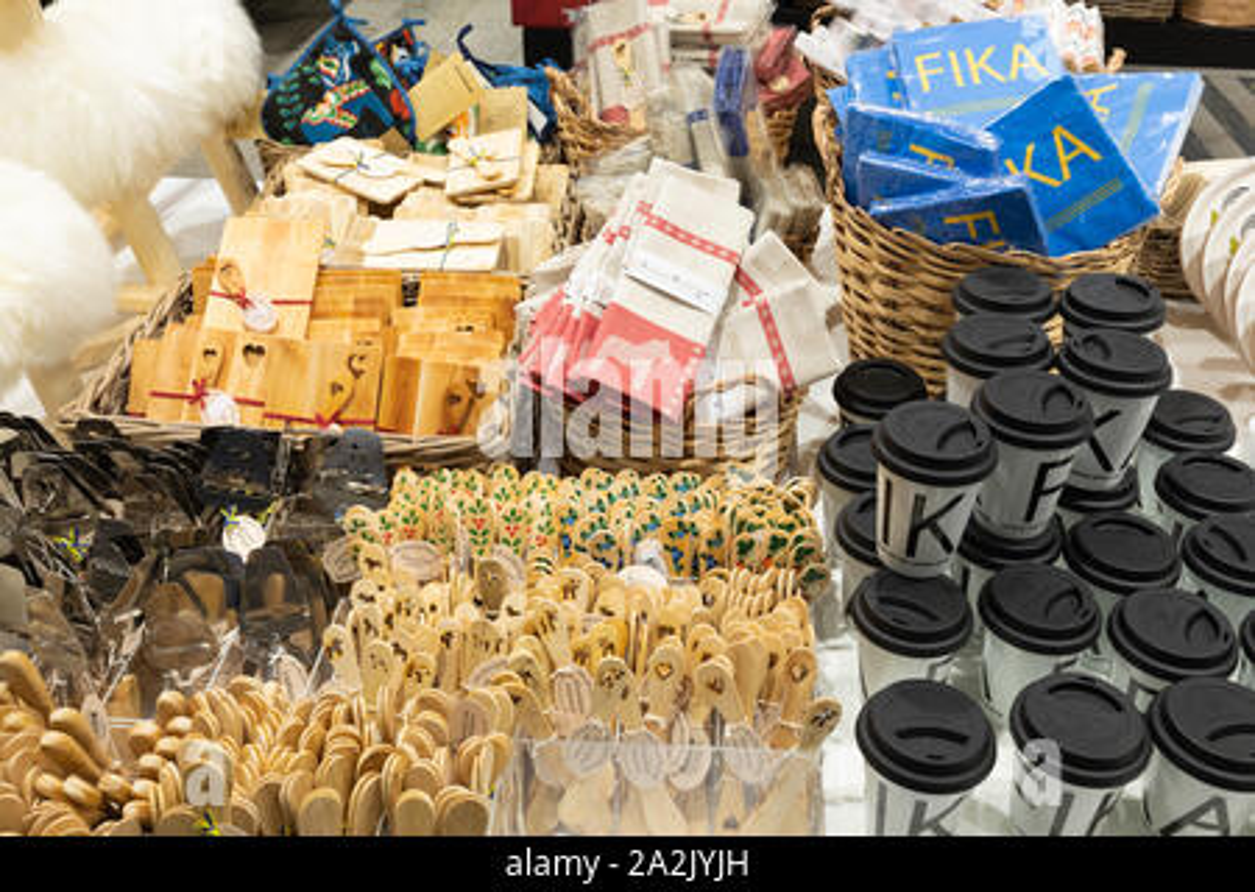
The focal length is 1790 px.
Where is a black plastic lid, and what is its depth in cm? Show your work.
Pixel: (1083, 728)
Opposite edges: (1022, 692), (1144, 765)
Size in pixels = √((1144 − 1022)² + (765 − 692)²) = 142 px
True size ≈ 10.0 cm
Depth = focal length × true size ÷ size in pixels = 1790 × 10.0 ÷ 142 = 126.1 cm
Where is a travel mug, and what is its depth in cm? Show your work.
Pixel: (927, 483)
Opposite edges: (910, 575), (944, 402)
Size in pixels = √((944 − 910)² + (575 − 402)²) = 176 px
True size ≈ 13.0 cm
Depth = focal length × true size ÷ size in pixels = 1790 × 13.0 ÷ 176 = 132.2 cm
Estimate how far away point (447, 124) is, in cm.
240.6
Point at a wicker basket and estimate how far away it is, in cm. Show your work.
Pixel: (160, 433)
Opposite edges: (93, 377), (500, 450)
Size in pixels = √((500 − 93)² + (450 − 377)²) = 413 px
True size ≈ 42.4 cm
Depth = focal length × true size ÷ size in pixels = 1790 × 42.4 ÷ 413 = 183.8 cm
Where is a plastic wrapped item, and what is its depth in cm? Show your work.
Pixel: (971, 216)
Opposite edges: (871, 210), (1038, 221)
Size in pixels = √((1038 − 871)² + (221 − 210)²) = 167 px
True size ≈ 14.9 cm
Depth = focal length × true size ÷ size in pixels = 1790 × 14.9 ÷ 167 = 159.7 cm
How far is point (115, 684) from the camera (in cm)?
148.1
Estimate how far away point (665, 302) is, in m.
1.733
